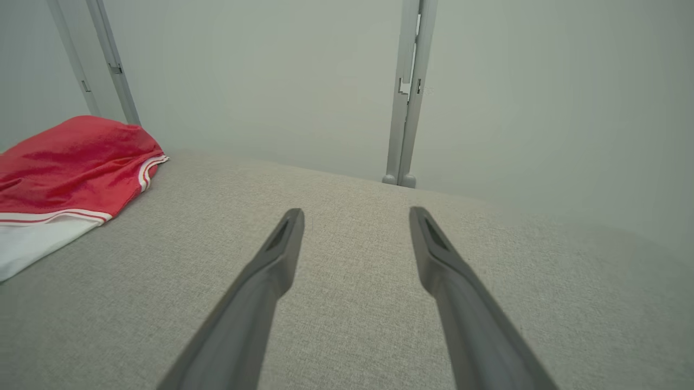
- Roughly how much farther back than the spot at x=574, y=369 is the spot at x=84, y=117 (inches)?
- The depth of the spot at x=84, y=117 minus the depth of the spot at x=574, y=369 comes out to 8.6 inches.
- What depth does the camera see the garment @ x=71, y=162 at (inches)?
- By my estimate, the garment @ x=71, y=162 is 14.7 inches from the camera.
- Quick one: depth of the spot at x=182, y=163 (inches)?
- The camera is separated from the spot at x=182, y=163 by 19.2 inches.
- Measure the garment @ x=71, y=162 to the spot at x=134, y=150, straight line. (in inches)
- The distance separating the garment @ x=71, y=162 and the spot at x=134, y=150 is roughly 3.2 inches.
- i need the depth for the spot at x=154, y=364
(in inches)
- The distance from the camera to the spot at x=154, y=364 comes out to 7.4 inches.
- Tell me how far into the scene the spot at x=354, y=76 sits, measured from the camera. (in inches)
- The spot at x=354, y=76 is at a depth of 26.3 inches.
